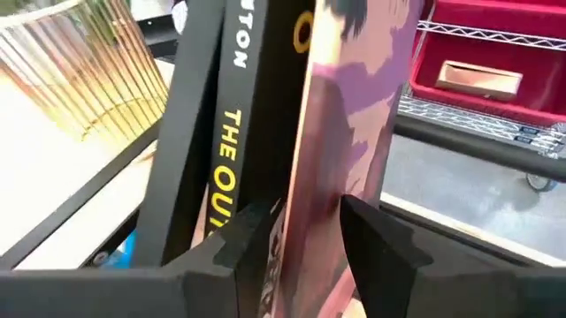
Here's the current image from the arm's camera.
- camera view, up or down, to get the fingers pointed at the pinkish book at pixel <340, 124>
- Up.
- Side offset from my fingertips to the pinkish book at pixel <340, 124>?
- Right: 0.3 inches.
